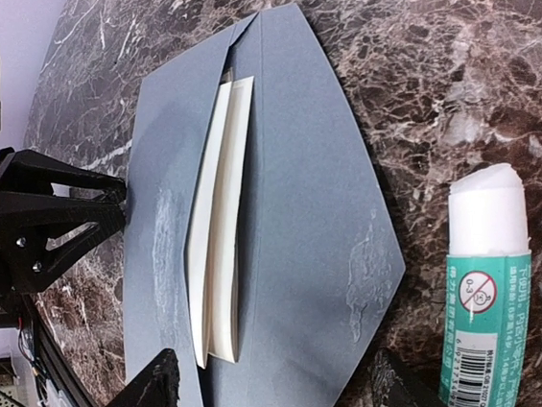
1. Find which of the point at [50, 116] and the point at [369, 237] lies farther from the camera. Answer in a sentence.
Of the point at [50, 116] and the point at [369, 237], the more distant from the viewpoint is the point at [50, 116].
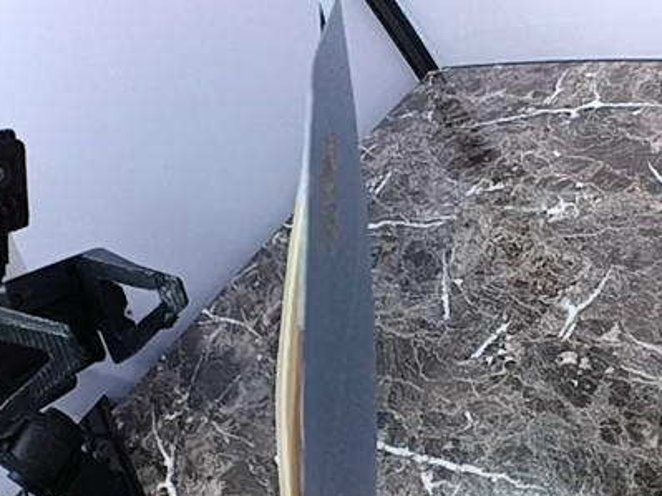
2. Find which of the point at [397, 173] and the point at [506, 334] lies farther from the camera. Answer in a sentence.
Of the point at [397, 173] and the point at [506, 334], the more distant from the viewpoint is the point at [397, 173].
